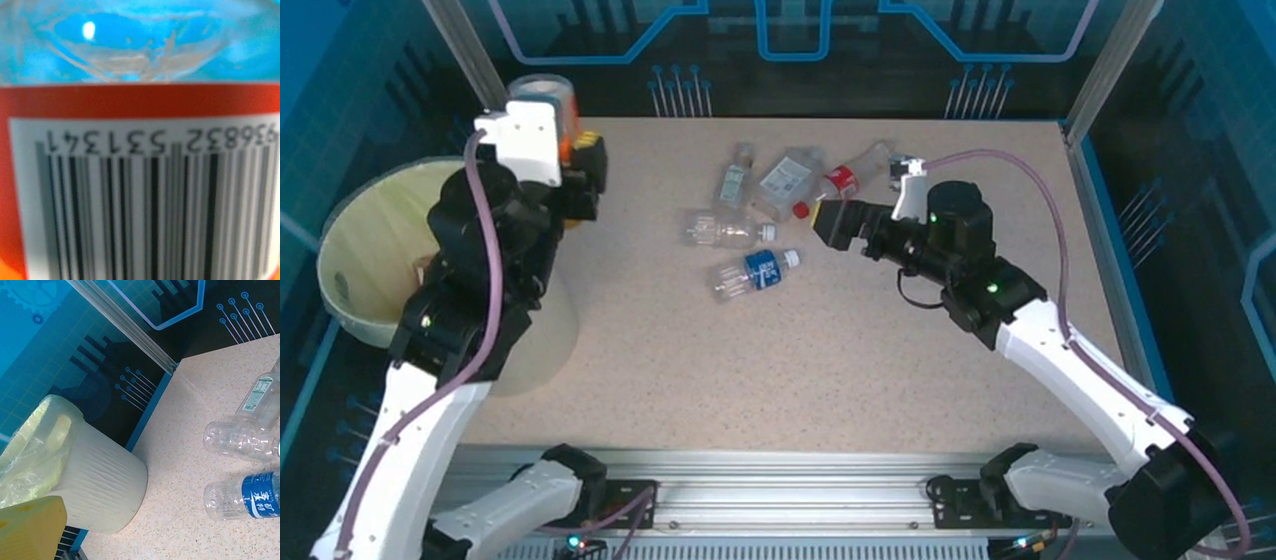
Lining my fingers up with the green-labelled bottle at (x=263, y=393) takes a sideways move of 0.158 metres right.
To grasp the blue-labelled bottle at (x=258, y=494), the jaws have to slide right.
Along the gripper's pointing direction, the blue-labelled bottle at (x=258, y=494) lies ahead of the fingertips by 0.170 metres.
